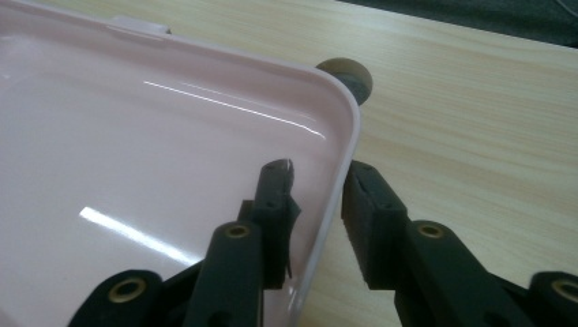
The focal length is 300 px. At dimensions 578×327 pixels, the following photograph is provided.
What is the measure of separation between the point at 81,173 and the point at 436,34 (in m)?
0.273

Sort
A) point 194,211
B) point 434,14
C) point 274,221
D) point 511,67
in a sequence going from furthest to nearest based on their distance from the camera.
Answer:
point 434,14, point 511,67, point 194,211, point 274,221

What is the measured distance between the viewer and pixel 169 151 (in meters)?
0.167

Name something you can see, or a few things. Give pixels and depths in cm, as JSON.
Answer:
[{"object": "lid", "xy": [137, 136], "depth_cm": 17.2}]

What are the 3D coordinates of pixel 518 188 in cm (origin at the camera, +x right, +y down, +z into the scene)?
(14.9, 1.7, 19.0)

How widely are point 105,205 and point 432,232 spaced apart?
0.527ft

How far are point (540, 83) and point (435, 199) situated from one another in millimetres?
123

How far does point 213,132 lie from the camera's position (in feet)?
0.551

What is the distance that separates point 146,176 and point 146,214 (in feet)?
0.074

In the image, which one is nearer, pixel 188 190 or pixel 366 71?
pixel 188 190

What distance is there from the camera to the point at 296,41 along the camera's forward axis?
252mm

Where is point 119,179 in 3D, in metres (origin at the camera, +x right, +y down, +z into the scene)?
(-0.095, 0.009, 0.165)

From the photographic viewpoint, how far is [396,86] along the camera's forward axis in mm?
227

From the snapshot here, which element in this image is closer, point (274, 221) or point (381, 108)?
point (274, 221)

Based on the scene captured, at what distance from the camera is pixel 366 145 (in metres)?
0.212

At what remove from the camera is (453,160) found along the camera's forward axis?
0.202 metres

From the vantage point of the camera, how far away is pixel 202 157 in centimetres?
16.5

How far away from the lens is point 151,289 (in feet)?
0.179
